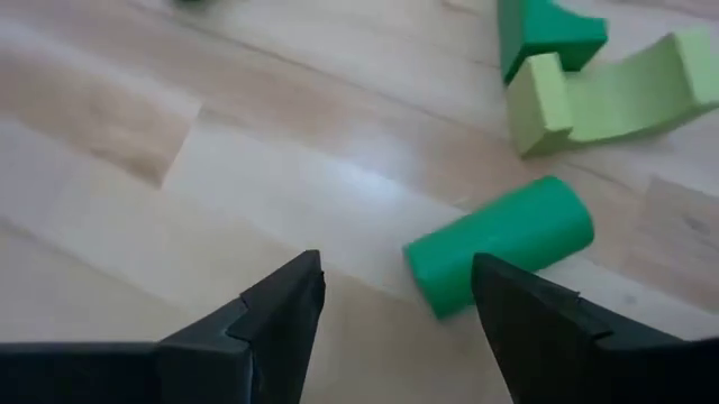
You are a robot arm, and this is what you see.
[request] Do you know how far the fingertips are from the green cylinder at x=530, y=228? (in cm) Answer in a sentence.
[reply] The gap is 4.7 cm.
